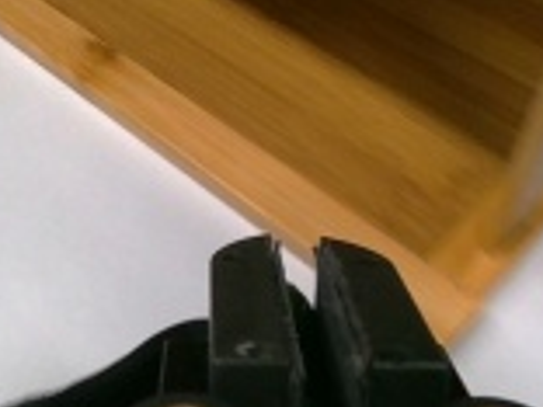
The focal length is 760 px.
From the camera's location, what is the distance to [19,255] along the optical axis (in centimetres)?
24.2

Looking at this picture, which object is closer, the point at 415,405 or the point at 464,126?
the point at 415,405

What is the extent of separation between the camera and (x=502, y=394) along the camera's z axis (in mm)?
215

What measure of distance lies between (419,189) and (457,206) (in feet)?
0.044

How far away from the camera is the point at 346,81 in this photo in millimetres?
279

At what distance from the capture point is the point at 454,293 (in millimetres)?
223

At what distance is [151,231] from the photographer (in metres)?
0.247

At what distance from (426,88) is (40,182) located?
0.141m

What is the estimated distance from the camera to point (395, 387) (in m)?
0.074

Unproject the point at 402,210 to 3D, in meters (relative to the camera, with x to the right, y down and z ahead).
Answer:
(0.041, 0.003, 0.245)

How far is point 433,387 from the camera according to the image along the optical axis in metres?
0.074

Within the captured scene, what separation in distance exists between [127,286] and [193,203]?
3.7 centimetres

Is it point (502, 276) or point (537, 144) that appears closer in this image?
point (537, 144)

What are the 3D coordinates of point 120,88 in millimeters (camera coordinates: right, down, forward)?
(-55, -41, 272)

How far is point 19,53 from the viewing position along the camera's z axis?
0.972 feet

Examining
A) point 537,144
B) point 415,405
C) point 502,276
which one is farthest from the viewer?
point 502,276

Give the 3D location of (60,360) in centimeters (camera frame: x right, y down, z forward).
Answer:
(-6.3, 4.7, 22.0)

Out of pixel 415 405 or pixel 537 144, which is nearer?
pixel 415 405

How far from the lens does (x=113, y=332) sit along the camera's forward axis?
0.226 metres

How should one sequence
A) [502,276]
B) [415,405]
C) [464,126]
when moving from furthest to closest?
[464,126] > [502,276] > [415,405]

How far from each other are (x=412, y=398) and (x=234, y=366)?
0.69 inches

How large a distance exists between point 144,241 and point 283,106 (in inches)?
2.79

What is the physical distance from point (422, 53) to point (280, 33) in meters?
0.054
